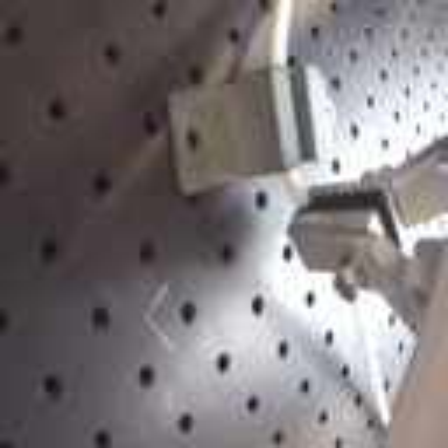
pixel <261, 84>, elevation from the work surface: 2 centimetres
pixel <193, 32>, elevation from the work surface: 0 centimetres
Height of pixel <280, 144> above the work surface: 3 centimetres
